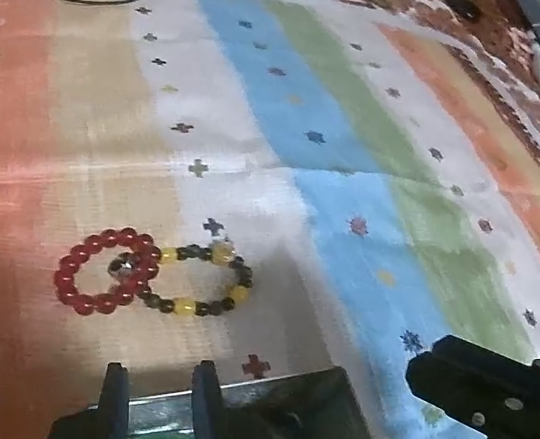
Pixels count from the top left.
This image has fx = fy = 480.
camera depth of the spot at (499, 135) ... 0.72 m
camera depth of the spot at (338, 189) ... 0.45 m
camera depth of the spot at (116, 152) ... 0.38 m
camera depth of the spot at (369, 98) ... 0.60 m
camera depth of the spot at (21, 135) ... 0.36 m
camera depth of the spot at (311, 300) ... 0.35 m
